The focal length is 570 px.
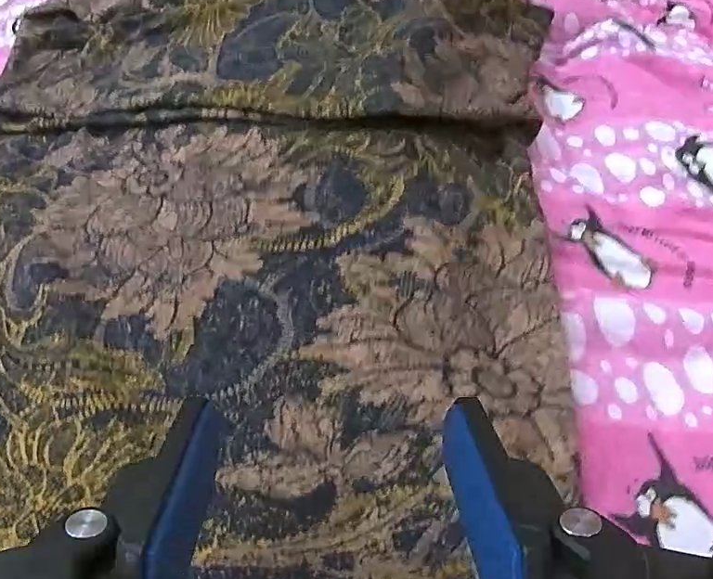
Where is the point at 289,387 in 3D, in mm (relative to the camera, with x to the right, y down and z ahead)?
(-22, 32, 186)

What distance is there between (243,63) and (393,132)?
0.424 ft

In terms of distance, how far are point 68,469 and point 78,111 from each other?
266 millimetres

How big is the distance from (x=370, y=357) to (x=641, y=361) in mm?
109

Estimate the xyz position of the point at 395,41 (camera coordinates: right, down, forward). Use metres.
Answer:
(0.025, -0.150, 0.323)

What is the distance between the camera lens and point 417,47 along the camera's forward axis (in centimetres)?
30.8

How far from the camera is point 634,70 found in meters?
0.331

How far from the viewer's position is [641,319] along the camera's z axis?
217 millimetres

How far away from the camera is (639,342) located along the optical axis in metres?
0.211

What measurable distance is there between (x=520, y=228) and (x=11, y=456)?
0.734 ft

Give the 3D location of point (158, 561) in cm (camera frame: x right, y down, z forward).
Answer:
(-2.7, 3.8, 7.0)

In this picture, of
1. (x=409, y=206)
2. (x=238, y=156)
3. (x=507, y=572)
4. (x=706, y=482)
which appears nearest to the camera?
(x=507, y=572)

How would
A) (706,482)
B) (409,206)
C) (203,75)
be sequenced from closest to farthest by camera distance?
1. (706,482)
2. (409,206)
3. (203,75)

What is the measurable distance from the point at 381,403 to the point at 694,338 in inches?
5.49

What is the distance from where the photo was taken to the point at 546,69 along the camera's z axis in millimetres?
359

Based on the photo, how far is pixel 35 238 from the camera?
0.255 meters

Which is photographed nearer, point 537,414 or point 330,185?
point 537,414

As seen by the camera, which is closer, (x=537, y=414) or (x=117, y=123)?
(x=537, y=414)

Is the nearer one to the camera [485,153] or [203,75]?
[485,153]

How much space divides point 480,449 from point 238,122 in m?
0.264

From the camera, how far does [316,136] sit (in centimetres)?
29.2

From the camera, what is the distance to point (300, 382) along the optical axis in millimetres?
187

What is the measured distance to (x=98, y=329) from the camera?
0.686 feet
